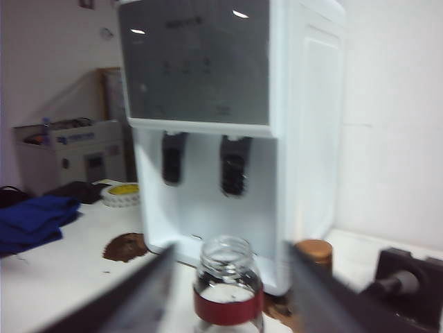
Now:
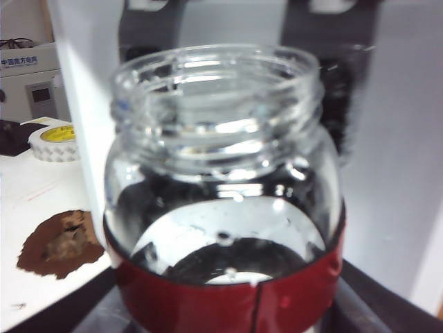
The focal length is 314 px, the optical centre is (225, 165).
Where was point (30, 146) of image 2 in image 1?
[101, 197]
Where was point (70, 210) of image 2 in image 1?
[129, 233]
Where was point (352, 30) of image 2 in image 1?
[243, 146]
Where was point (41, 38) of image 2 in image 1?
[97, 117]
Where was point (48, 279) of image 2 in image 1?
[119, 262]
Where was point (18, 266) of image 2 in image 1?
[103, 257]
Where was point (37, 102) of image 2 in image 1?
[91, 167]
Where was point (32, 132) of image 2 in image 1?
[101, 189]
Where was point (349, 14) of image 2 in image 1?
[241, 141]
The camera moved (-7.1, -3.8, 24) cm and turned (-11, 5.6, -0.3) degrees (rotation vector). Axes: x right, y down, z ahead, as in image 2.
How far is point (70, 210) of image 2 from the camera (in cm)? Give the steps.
Match in image 1: (129, 233)
Lens distortion: small
Without the rotation = (129, 233) rotated by (11, -5.6, 0.3) degrees = (97, 172)
Parallax in y = 172 - 210 = -38 px
Pixels from centre = 172 - 165 = 7 px
Depth = (focal length · move down - pixels from centre · move ahead) / parallax = (314 · (-3.8) - 7 · 24) / (-38) = (-1193.2 - 168) / (-38) = -1361.2 / (-38) = 35.8 cm
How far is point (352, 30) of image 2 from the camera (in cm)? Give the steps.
Match in image 1: (243, 146)
Lens distortion: small
Without the rotation = (243, 146) rotated by (11, -5.6, 0.3) degrees = (213, 84)
Parallax in x = 213 - 352 = -139 px
Pixels from centre = 213 - 225 = -12 px
Depth = (focal length · move right - pixels from centre · move ahead) / parallax = (314 · (-7.1) - (-12) · 24) / (-139) = (-2229.4 - (-288)) / (-139) = -1941.4 / (-139) = 14.0 cm
